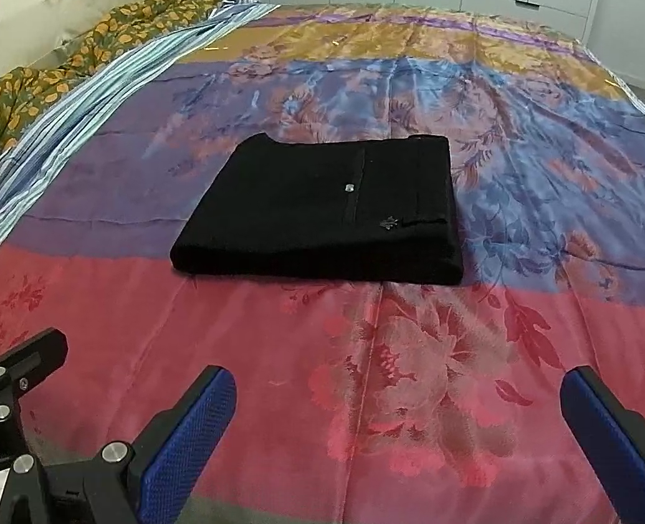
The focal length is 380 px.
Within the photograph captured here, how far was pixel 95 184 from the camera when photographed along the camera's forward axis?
0.544 metres

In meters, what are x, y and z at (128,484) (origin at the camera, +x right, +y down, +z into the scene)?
(-0.044, 0.046, 0.064)

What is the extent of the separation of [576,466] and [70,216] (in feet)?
2.232

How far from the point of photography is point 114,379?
12.31 inches

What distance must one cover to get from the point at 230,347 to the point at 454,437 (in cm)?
19.9

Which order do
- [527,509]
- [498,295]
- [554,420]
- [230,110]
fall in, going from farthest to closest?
[230,110]
[498,295]
[554,420]
[527,509]

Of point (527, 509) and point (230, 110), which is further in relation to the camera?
point (230, 110)

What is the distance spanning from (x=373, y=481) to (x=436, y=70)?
30.38 inches

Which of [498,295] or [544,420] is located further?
[498,295]

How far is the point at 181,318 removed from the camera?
356 mm

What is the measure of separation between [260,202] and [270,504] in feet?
1.030

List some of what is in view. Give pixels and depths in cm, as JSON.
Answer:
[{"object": "satin bedspread", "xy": [607, 346], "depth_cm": 27.5}]

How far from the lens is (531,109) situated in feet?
1.909

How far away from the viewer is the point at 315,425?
268 millimetres

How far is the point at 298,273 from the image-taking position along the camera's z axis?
37.6 cm

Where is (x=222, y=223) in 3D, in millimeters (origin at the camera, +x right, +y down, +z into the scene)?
(-111, -41, 414)

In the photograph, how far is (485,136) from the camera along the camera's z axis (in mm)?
525

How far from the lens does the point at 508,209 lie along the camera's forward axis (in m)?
0.413
